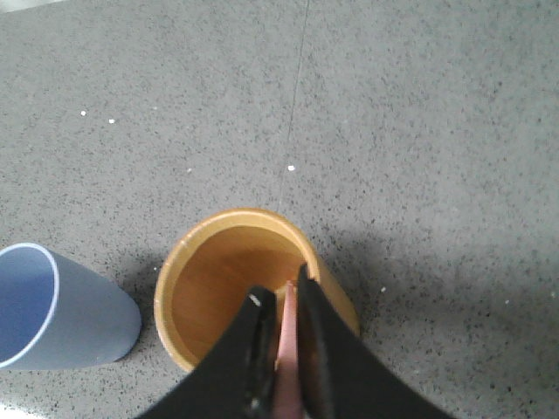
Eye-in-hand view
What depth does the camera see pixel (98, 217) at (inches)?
16.5

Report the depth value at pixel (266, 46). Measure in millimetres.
444

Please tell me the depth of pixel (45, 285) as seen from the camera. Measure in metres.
0.322

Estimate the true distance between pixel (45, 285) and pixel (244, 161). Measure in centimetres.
18.6

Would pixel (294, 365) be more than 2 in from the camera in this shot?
yes

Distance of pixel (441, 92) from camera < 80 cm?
yes

